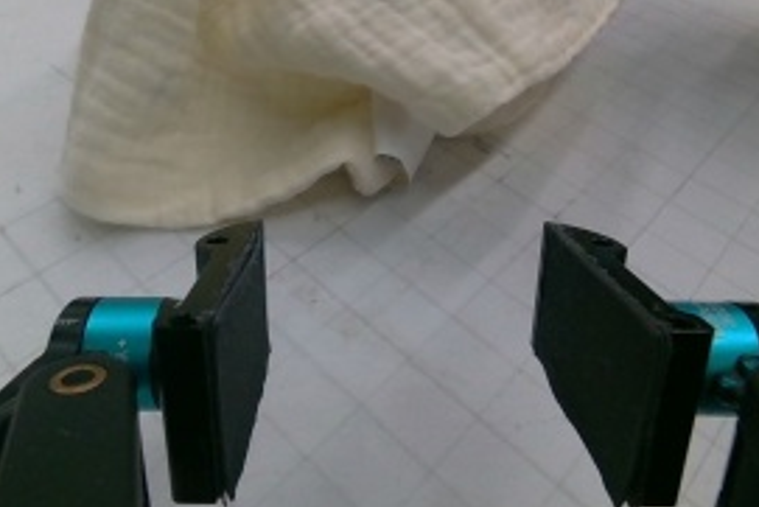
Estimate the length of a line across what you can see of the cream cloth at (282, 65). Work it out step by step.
Real span: about 15.8 cm
Edges: (79, 65), (561, 65)
Span in pixels = 561 - 79 = 482 px
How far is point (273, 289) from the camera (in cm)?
18.4
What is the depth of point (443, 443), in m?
0.156
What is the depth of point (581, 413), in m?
0.089
